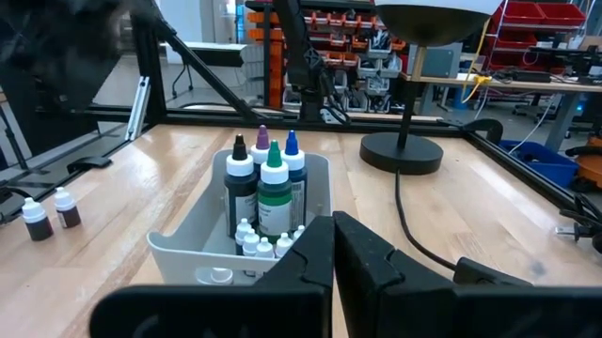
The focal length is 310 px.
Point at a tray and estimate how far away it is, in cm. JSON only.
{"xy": [184, 254], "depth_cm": 20.7}
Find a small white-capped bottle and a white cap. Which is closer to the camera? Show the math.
Small white-capped bottle: at (264, 247), depth ≈ 27.2 cm
White cap: at (34, 212), depth ≈ 31.9 cm
Compare the depths: 27.2 < 31.9
Answer: small white-capped bottle
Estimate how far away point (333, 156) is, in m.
0.58
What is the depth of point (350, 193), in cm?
45.8
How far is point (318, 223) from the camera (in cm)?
9.2
